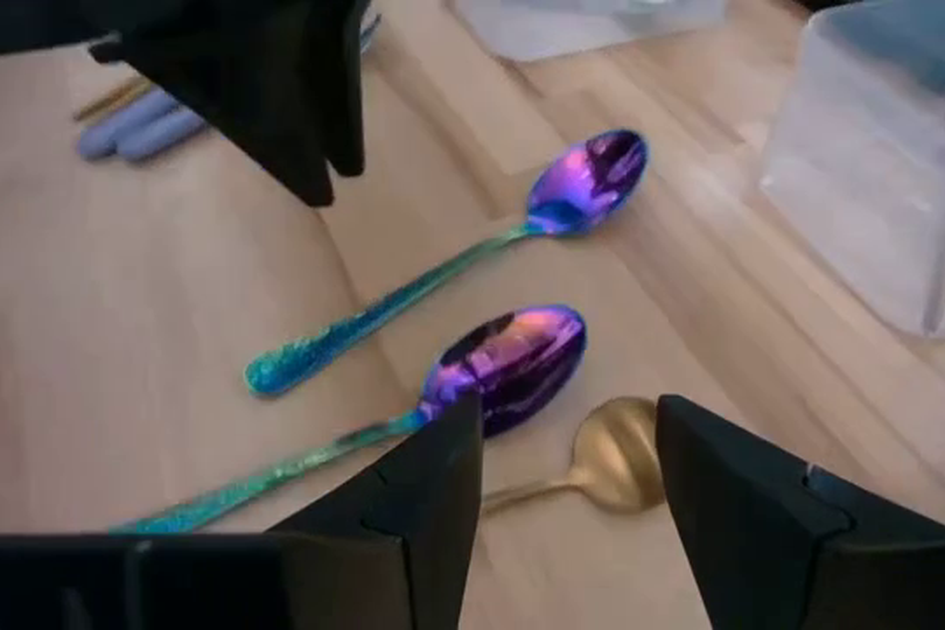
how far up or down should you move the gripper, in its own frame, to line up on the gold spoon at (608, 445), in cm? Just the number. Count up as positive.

-5.3

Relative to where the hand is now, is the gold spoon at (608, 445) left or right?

right

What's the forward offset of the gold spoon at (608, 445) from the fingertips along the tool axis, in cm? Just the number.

7.0

